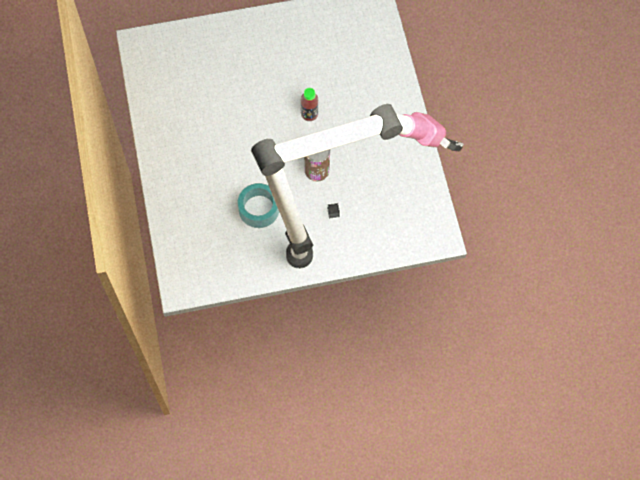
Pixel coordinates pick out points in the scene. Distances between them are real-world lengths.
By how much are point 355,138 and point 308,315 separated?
1.49 m

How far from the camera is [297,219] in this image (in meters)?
2.65

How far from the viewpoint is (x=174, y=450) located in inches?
142.24

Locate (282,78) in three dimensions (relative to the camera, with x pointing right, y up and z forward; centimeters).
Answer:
(-10.1, 43.6, 310.8)

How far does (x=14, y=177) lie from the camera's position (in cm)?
397.8

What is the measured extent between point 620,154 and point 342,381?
128.0 cm

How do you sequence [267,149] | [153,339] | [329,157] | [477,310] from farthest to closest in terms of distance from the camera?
[477,310]
[153,339]
[329,157]
[267,149]

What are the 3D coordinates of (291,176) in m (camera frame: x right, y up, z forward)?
(-0.074, 0.165, 2.994)

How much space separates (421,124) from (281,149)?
13.47 inches

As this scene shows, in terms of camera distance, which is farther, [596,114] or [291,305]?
[596,114]

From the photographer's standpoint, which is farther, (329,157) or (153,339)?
(153,339)

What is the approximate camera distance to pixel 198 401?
3675 mm

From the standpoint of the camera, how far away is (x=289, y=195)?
251.3cm

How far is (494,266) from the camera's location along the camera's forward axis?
12.674ft

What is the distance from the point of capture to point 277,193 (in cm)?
247.2

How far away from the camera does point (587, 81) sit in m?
4.14

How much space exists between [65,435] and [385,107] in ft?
5.86

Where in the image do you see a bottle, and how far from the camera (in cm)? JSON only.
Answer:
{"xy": [309, 105], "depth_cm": 298.3}
